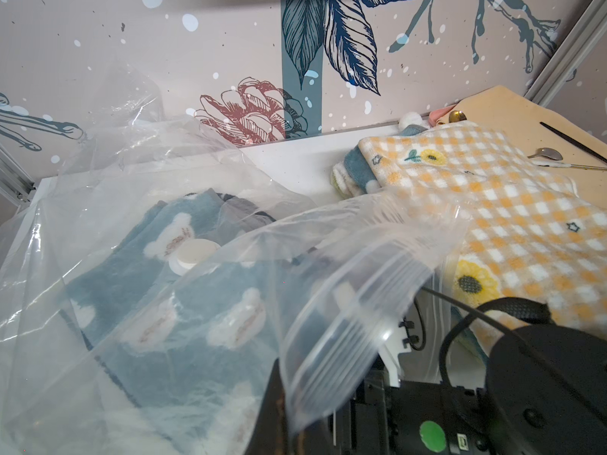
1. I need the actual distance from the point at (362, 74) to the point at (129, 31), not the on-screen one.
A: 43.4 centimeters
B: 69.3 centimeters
A
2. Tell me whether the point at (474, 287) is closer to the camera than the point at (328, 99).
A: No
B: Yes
B
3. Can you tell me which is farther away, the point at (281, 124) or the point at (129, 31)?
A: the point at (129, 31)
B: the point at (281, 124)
B
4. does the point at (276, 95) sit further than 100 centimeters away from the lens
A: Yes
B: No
B
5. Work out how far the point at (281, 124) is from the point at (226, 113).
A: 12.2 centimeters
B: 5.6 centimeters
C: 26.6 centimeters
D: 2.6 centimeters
A
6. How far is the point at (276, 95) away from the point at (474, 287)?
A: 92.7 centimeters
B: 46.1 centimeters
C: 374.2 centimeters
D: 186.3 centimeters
B
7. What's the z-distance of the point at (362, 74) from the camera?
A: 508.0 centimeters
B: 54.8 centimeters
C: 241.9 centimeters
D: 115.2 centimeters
B
